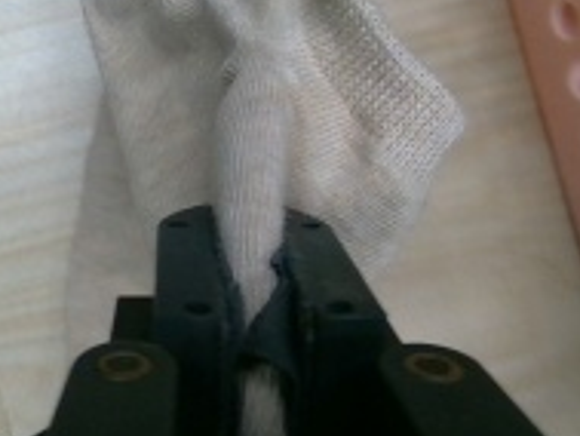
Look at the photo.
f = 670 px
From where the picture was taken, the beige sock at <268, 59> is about 4.7 inches away.
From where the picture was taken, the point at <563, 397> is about 7.3 inches away.
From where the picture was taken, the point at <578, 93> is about 6.6 inches away.
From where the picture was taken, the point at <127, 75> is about 5.5 inches away.
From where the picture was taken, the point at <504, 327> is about 7.3 inches away.
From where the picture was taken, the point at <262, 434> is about 3.3 inches away.
